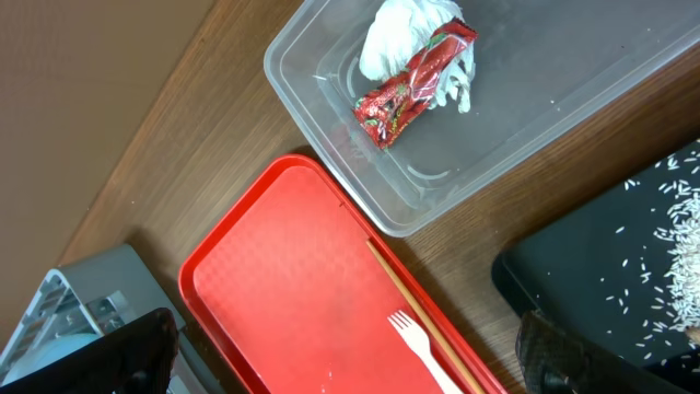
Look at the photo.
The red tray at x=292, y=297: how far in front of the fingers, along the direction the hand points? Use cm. 27.7 centimeters
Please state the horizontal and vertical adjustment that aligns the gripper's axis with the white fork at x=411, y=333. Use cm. 6.9 centimeters to the right, 22.1 centimeters down
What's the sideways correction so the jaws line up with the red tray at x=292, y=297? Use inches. 2.7 inches to the left
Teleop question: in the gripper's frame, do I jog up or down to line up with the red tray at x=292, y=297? down
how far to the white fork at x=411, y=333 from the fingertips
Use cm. 31.5 centimeters
